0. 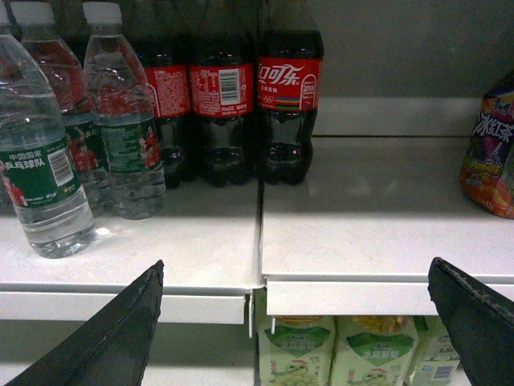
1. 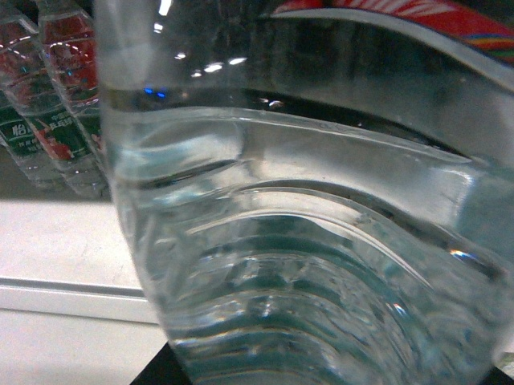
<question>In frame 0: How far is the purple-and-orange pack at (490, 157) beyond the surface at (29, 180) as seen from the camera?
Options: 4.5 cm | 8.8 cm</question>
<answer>8.8 cm</answer>
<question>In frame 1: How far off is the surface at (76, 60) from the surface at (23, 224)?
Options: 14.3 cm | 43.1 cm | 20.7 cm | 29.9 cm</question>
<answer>20.7 cm</answer>
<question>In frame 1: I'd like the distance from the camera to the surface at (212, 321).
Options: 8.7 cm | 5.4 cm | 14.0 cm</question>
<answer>8.7 cm</answer>
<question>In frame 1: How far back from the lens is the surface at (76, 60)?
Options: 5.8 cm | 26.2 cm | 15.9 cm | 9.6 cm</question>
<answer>26.2 cm</answer>
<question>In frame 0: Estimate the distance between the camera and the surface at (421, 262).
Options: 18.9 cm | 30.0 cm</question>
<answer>30.0 cm</answer>
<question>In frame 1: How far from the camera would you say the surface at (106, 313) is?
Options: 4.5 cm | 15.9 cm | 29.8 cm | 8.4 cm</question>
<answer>29.8 cm</answer>
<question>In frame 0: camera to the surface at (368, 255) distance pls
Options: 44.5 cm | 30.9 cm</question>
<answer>30.9 cm</answer>
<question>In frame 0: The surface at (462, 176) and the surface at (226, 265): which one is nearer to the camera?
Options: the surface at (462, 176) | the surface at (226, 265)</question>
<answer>the surface at (226, 265)</answer>
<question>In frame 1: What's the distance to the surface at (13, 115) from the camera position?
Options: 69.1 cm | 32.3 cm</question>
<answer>32.3 cm</answer>
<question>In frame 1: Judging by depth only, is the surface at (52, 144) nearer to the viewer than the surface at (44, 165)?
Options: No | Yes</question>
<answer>Yes</answer>
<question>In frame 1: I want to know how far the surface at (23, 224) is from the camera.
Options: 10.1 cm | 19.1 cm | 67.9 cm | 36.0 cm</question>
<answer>36.0 cm</answer>
